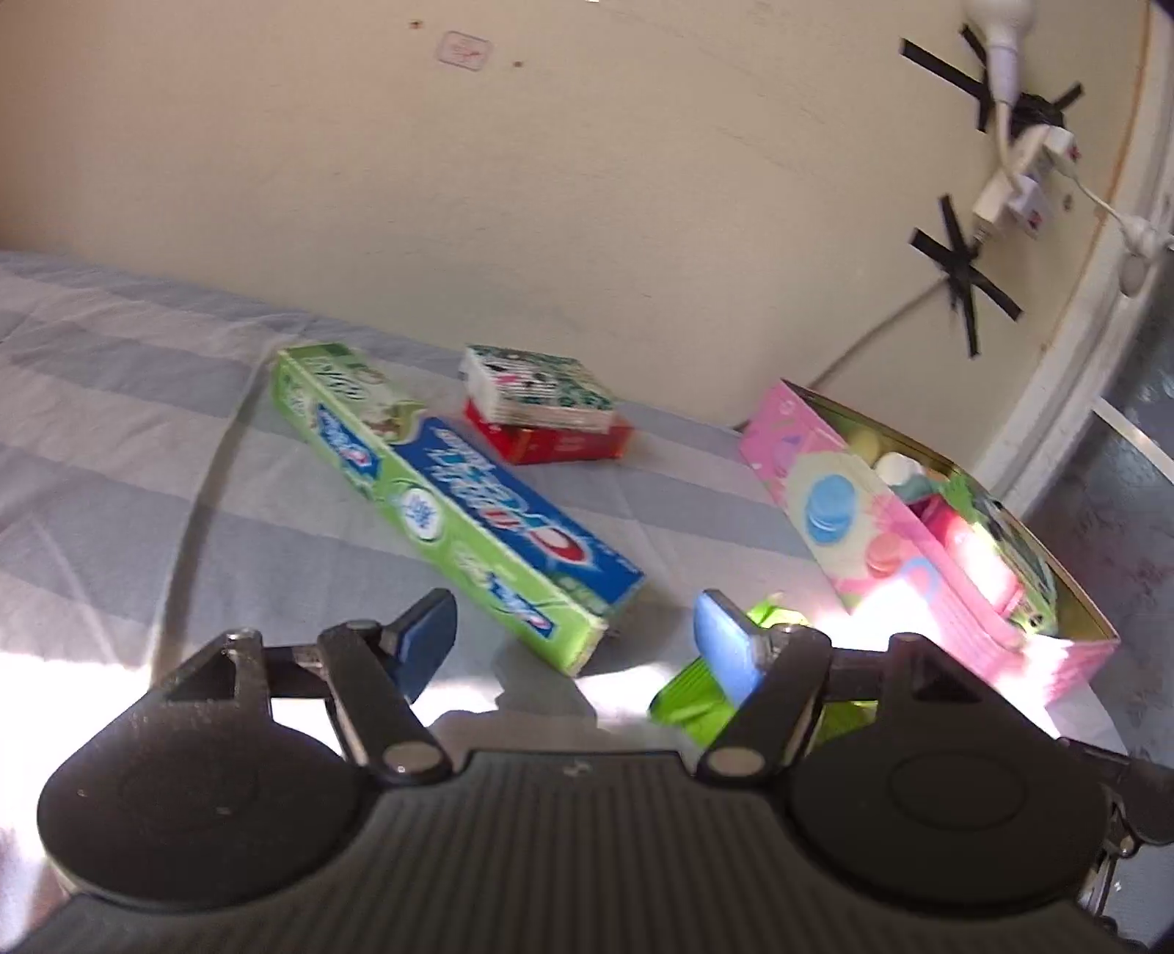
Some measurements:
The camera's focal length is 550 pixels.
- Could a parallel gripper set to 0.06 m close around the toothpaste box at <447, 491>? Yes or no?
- yes
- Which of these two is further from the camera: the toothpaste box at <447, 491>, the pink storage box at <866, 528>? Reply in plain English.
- The pink storage box is the more distant one.
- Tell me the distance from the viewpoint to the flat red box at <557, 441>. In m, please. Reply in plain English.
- Maybe 0.303 m.
